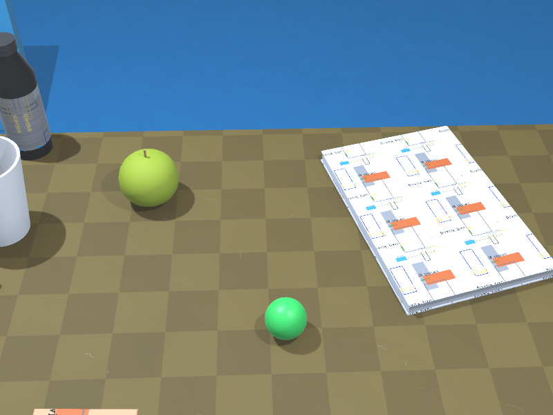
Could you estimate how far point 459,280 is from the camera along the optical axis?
0.718 m

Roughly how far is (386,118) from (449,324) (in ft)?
4.685

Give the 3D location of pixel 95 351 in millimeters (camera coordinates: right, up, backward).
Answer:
(-170, -134, -672)

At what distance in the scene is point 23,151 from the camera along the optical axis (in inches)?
33.78

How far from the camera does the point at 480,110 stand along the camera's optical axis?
82.67 inches

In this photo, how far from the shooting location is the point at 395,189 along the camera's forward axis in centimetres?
81.4

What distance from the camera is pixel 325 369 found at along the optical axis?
0.659m

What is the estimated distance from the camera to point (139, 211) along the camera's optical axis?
806 mm

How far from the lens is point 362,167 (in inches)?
33.09

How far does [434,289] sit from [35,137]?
491 mm

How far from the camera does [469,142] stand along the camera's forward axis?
89.8 centimetres

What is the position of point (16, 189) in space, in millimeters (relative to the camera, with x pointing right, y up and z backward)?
(-263, 19, -727)

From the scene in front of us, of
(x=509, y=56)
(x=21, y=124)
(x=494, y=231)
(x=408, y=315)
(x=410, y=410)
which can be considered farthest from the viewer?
(x=509, y=56)

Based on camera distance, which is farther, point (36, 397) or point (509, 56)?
point (509, 56)

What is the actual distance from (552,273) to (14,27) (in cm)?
151.9

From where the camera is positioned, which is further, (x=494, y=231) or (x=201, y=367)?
(x=494, y=231)

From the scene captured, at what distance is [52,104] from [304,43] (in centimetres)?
82.6
